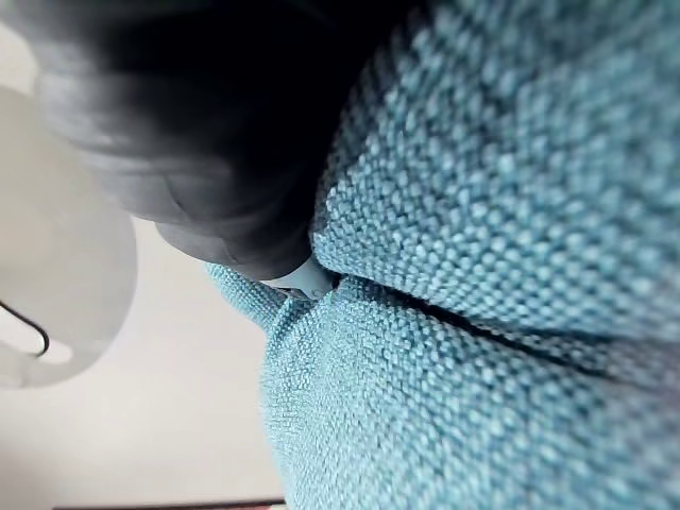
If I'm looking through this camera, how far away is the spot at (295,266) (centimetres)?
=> It's roughly 7.9 cm from the lens.
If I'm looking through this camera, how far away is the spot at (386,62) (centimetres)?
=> It's roughly 4.8 cm from the lens.
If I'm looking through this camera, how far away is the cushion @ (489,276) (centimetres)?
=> It's roughly 5.1 cm from the lens.
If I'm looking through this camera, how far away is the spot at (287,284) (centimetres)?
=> It's roughly 8.7 cm from the lens.
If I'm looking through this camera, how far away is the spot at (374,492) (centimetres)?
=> It's roughly 6.9 cm from the lens.
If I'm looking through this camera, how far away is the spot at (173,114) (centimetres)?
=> It's roughly 4.6 cm from the lens.
